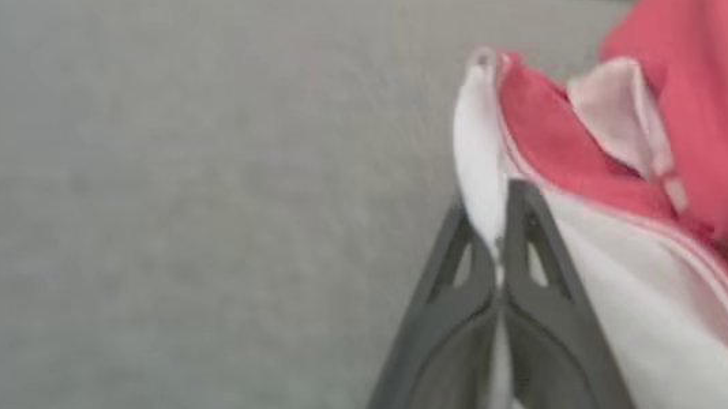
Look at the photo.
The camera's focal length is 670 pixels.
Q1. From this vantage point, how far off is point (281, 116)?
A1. ~201 mm

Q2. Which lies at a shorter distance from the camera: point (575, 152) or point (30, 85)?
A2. point (575, 152)

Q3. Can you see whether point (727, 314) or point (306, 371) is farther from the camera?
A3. point (306, 371)

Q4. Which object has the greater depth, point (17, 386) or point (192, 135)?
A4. point (192, 135)

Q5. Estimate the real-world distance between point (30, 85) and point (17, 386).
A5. ~92 mm

